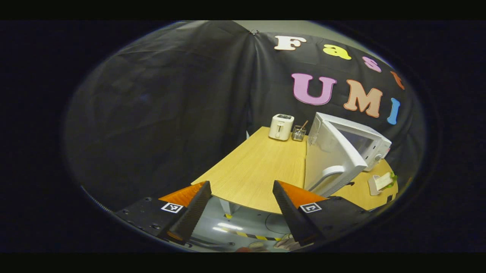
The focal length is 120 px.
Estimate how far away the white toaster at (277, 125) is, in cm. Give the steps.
True span ≈ 12.5 cm
Edge pixels: (270, 124), (291, 129)
Apparent span = √((291 − 270)² + (129 − 124)²) = 22 px
Distance from the camera = focal length × true span / apparent span = 120 × 12.5 / 22 = 68.2 cm
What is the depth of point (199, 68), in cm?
43.0
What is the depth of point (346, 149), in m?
0.187
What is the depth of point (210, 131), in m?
0.630
